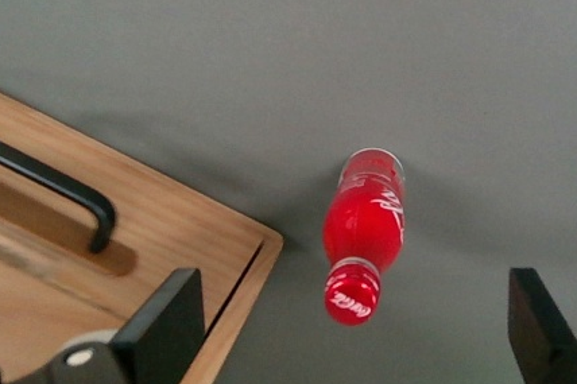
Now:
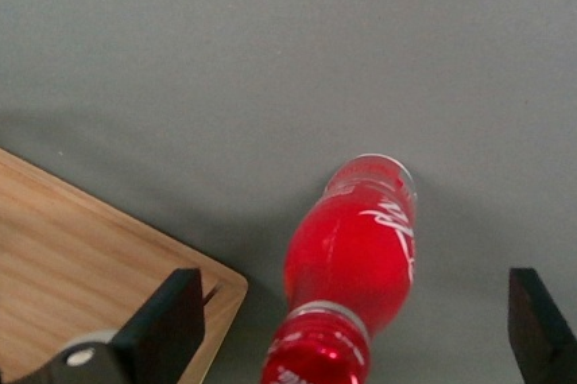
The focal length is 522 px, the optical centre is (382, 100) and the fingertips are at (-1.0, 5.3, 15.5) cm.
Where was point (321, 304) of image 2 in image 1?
[353, 258]
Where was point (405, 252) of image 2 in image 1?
[398, 225]
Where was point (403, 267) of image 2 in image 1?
[398, 235]
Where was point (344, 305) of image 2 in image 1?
[365, 258]
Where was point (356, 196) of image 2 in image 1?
[367, 188]
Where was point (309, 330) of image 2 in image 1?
[349, 273]
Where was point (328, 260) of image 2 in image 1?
[353, 233]
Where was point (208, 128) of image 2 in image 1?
[251, 128]
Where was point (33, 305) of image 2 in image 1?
[159, 256]
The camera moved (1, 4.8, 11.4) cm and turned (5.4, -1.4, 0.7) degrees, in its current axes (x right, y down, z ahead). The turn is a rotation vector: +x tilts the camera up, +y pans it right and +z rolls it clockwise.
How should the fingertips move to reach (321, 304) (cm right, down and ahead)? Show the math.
Same point in image 1: (353, 258)
Lens distortion: small
With the camera's turn undone = (353, 258) rotated by (-5.4, 1.4, -0.7) degrees = (367, 314)
Parallax in x = 367 - 321 = 46 px
Pixels from centre = 367 - 382 = -15 px
Depth = (focal length × move right - pixels from centre × move ahead) / parallax = (522 × 1 - (-15) × 11.4) / 46 = (522 - (-171)) / 46 = 693 / 46 = 15.1 cm
Right of the camera = (x - centre x) × depth / focal length = (321 - 382) × 15.1 / 522 = -1.8 cm
Down from the camera = (y - centre y) × depth / focal length = (304 - 100) × 15.1 / 522 = 5.9 cm
Offset = (right, down, depth) - fingertips = (-1.8, 5.9, 15.1) - (-1.0, 5.3, 15.5) = (-0.8, 0.6, -0.4) cm
Is that point where the fingertips would close? yes
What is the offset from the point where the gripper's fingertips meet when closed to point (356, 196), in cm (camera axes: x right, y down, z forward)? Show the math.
Same point in image 1: (367, 188)
Lens distortion: small
With the camera's turn undone = (367, 188) rotated by (-5.4, 1.4, -0.7) degrees = (381, 240)
Parallax in y = 240 - 196 = 44 px
Pixels from centre = 240 - 100 = 140 px
Depth = (focal length × move down - pixels from centre × move ahead) / parallax = (522 × 4.8 - 140 × 11.4) / 44 = (2505.6 - 1596) / 44 = 909.6 / 44 = 20.7 cm
Right of the camera = (x - centre x) × depth / focal length = (356 - 382) × 20.7 / 522 = -1.0 cm
Down from the camera = (y - centre y) × depth / focal length = (196 - 100) × 20.7 / 522 = 3.8 cm
Offset = (right, down, depth) - fingertips = (-1.0, 3.8, 20.7) - (-1.0, 5.3, 15.5) = (0.0, -1.5, 5.2) cm
Is that point where the fingertips would close? no
